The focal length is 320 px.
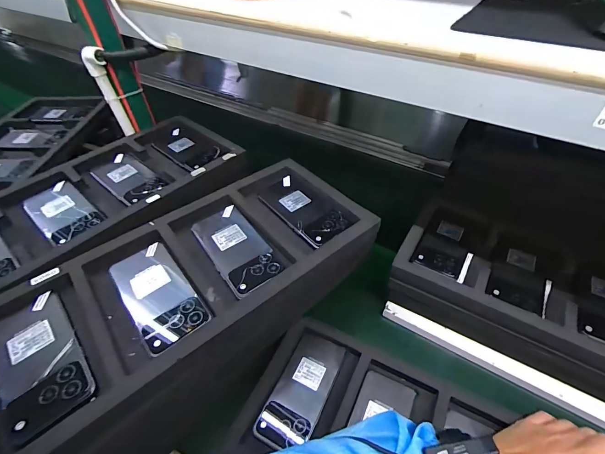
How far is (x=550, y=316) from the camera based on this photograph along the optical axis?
427 mm

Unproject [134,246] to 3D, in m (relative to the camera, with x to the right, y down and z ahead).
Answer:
(-0.239, 0.029, 0.462)

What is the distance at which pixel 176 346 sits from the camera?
350mm

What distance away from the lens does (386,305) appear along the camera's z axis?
53.8cm

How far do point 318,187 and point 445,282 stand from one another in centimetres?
24.2

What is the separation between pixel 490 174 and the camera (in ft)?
1.797

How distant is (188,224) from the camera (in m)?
0.484

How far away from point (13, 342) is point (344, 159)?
0.670 metres

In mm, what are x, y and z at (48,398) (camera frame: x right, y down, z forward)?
(-255, 173, 327)

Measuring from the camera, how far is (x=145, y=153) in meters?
0.654

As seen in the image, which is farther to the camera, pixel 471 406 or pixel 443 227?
pixel 443 227

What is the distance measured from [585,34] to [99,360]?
638 mm

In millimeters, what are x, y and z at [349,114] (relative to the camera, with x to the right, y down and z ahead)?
(209, -490, 1384)

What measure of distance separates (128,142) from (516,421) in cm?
81.5

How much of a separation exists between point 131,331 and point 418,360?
1.364ft

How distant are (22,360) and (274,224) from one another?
32.7 cm

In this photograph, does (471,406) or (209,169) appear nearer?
(471,406)

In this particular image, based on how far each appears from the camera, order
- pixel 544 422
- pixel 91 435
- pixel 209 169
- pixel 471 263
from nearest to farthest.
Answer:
pixel 91 435 → pixel 544 422 → pixel 471 263 → pixel 209 169

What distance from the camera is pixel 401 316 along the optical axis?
521 mm

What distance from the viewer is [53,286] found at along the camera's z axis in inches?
16.92

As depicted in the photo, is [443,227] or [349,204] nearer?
[349,204]

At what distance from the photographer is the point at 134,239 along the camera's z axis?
1.532ft

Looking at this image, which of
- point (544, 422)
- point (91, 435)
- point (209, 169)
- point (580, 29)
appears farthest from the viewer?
point (209, 169)
